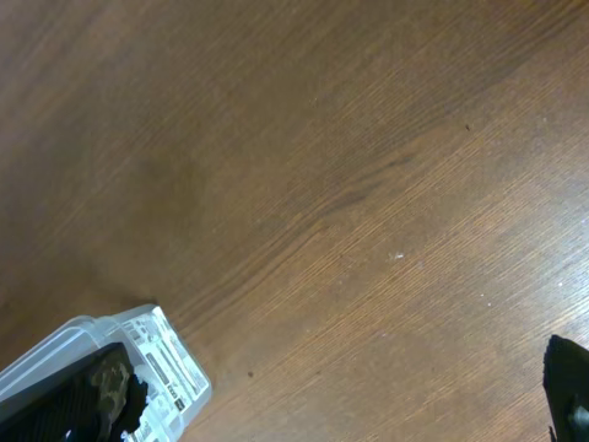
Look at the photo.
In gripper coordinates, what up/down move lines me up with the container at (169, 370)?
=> Down by 0.191 m.
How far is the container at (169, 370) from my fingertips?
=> 0.299 m.
